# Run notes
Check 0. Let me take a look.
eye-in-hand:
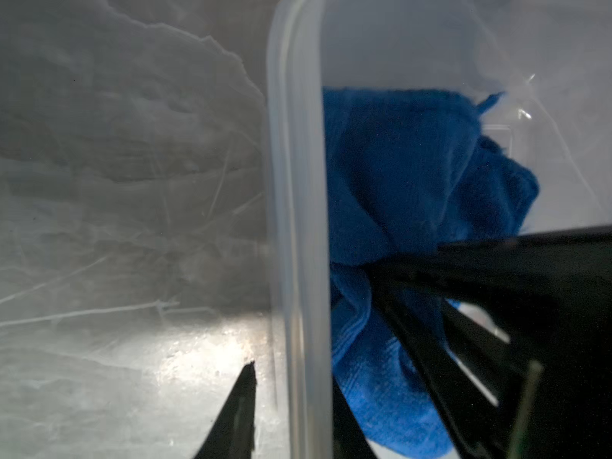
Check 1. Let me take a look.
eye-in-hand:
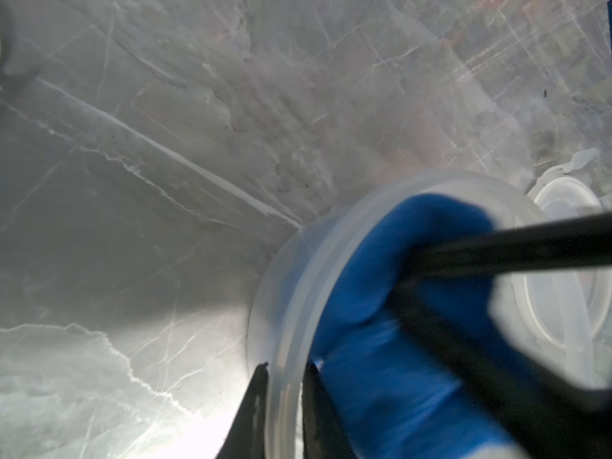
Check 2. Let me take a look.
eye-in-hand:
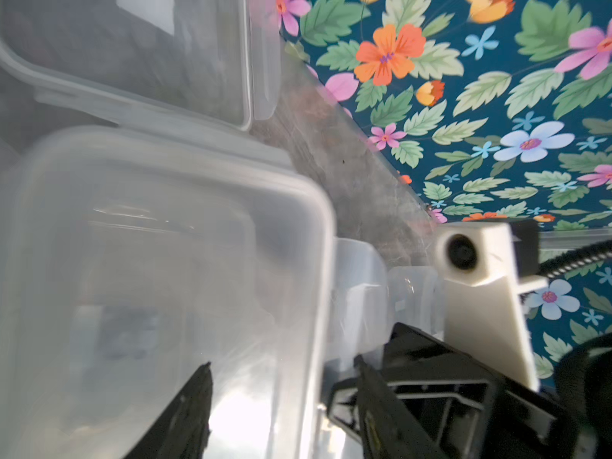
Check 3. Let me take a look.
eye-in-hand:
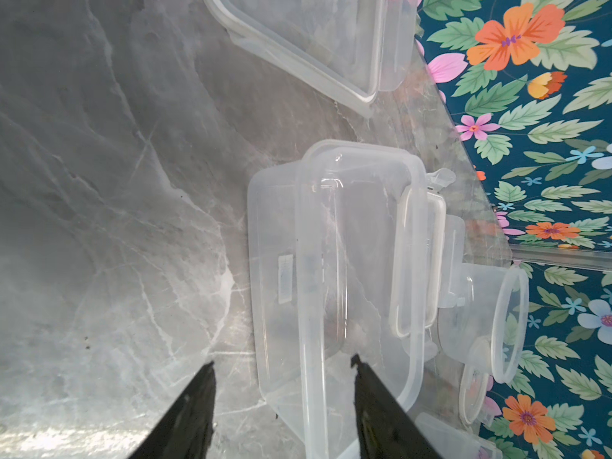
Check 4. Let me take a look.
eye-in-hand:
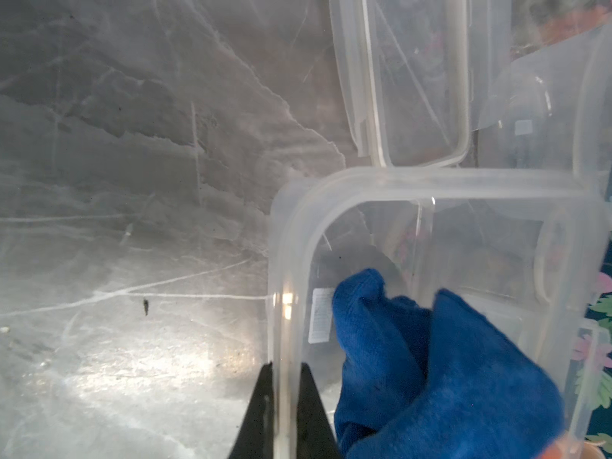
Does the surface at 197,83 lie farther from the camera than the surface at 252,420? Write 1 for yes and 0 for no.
1
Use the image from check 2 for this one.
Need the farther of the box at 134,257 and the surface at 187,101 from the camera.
It's the surface at 187,101.
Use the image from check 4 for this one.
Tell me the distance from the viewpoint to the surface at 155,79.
12.0 cm or so.
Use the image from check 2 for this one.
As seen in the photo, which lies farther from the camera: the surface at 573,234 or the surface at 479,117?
The surface at 573,234 is the more distant one.
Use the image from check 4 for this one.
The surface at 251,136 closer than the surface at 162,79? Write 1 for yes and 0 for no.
0
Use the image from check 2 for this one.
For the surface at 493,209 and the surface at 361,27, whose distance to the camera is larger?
The surface at 493,209 is the farther one.
